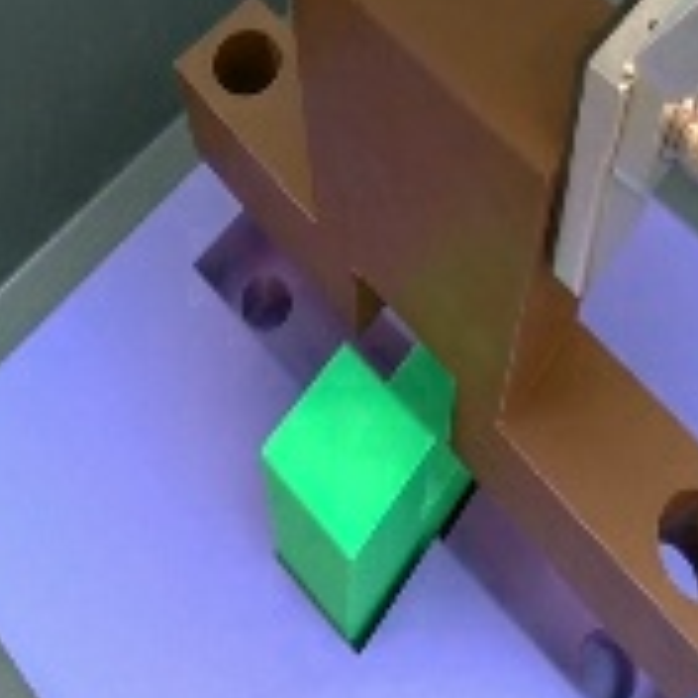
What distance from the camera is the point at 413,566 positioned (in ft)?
0.805

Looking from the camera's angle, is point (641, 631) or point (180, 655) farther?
point (180, 655)

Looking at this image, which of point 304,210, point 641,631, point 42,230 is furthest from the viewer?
point 42,230

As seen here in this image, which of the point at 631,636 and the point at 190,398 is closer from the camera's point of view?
the point at 631,636

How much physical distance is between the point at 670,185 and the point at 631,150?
0.903 feet

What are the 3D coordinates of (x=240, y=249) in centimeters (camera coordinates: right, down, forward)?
(-4.0, -2.8, 28.9)

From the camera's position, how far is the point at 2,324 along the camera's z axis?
0.322 metres

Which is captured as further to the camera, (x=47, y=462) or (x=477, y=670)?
(x=47, y=462)

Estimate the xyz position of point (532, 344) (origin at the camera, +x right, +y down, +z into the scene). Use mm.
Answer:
(37, -1, 155)

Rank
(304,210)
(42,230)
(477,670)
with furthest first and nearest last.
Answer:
(42,230) → (477,670) → (304,210)

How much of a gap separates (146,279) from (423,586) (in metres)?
0.121

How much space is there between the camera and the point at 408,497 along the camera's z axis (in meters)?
0.194

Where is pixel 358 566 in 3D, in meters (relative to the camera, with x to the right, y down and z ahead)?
(0.003, 0.038, 0.186)

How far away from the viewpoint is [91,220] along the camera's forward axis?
1.123ft

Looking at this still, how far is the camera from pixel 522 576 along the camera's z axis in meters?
0.251

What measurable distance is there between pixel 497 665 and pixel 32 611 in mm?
131

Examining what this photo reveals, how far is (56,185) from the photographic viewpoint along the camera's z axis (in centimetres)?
33.2

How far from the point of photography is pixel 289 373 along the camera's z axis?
257 millimetres

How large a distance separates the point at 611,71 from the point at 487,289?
0.050m

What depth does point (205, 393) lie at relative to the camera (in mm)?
253

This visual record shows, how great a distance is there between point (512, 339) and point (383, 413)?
0.051 meters

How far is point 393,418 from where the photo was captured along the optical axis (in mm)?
190
